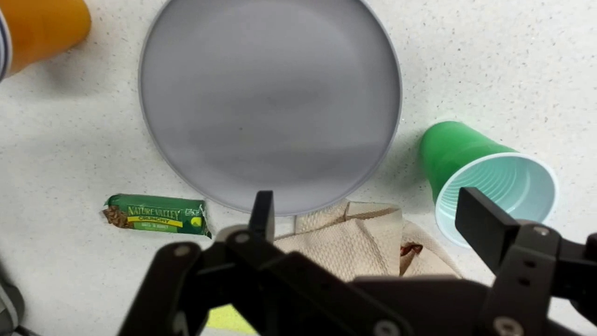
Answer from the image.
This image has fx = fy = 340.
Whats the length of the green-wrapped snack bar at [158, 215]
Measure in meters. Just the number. 0.124
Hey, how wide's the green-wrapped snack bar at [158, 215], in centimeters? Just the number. 4.2
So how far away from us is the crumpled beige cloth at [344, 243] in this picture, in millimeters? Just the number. 411
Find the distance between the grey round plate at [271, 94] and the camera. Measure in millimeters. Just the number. 355
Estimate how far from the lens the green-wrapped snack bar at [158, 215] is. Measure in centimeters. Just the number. 40.9
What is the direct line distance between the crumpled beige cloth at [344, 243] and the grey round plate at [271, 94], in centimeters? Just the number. 19.5
